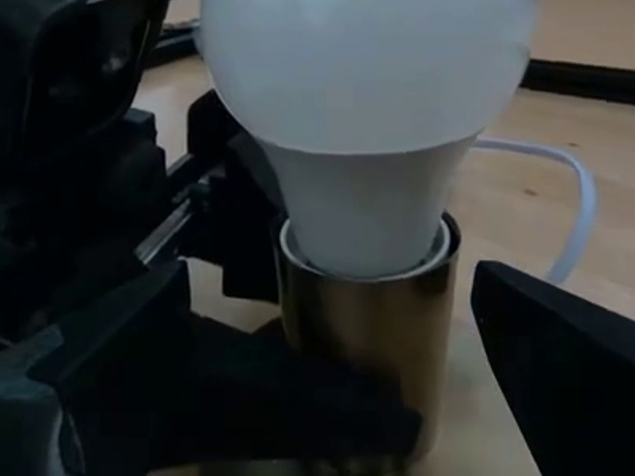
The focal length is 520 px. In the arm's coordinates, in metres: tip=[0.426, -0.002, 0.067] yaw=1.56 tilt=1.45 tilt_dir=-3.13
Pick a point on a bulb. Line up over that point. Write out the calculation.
Bulb: pixel (369, 0)
Spot straight below the gripper: (330, 279)
Gap right in the image ≈ 0.011 m
Gap up in the image ≈ -0.005 m, after correcting for the viewing angle (in raw pixels, the point is above the landing spot)
Image right, in the arm's axes = (cos(yaw), sin(yaw)) = (cos(1.56), sin(1.56)) = (0.011, 1.000)
Image up, in the arm's axes = (-sin(yaw), cos(yaw)) = (-1.000, 0.011)
Move = gap right × image right + gap up × image up = 0.011 × (0.011, 1.000) + (-0.005) × (-1.000, 0.011) = (0.005, 0.011) m
Target = tip + move = (0.426, -0.002) + (0.005, 0.011) = (0.431, 0.009) m
Length of the move = √(0.005² + 0.011²) = 0.012 m
Lined up already (within 0.02 m)? 0.012 < 0.02, so yes
